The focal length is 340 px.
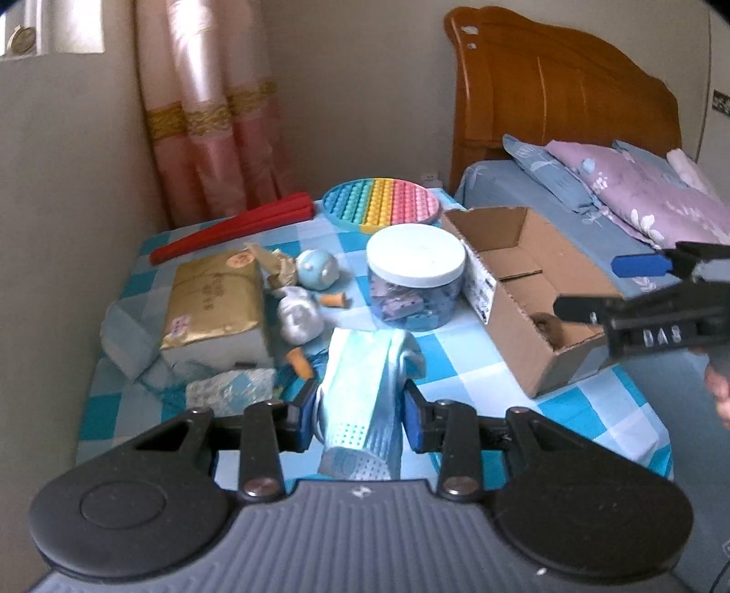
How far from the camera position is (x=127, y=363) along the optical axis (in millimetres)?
288

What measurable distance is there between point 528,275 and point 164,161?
694 mm

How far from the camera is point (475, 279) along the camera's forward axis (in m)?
0.34

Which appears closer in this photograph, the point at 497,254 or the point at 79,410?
the point at 79,410

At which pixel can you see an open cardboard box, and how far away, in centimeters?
(520, 283), 39.2 centimeters

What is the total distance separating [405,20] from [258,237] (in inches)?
41.18

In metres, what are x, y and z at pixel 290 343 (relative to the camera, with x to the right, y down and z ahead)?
(-0.069, 0.035, 0.325)

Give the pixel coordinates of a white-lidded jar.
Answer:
[415, 278]

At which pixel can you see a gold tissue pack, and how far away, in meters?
[215, 301], 0.291 meters

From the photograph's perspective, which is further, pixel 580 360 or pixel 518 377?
pixel 518 377

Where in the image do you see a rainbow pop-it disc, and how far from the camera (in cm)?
[381, 205], 54.3 cm

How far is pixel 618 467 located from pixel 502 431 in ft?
0.14

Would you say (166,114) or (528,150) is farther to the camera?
(528,150)

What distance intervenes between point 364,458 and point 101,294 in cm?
42.4

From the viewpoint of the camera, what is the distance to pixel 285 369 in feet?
1.02

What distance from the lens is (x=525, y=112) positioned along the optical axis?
103.3cm

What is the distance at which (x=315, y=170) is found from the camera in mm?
1201

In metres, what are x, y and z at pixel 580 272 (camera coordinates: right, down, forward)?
(0.250, -0.039, 0.331)

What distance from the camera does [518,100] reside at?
1.00 metres

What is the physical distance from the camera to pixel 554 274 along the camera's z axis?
1.248 ft

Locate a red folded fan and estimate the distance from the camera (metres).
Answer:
(237, 231), 0.497 metres

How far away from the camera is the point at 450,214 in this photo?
387 millimetres

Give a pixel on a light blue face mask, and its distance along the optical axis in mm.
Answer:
[365, 392], 127 mm
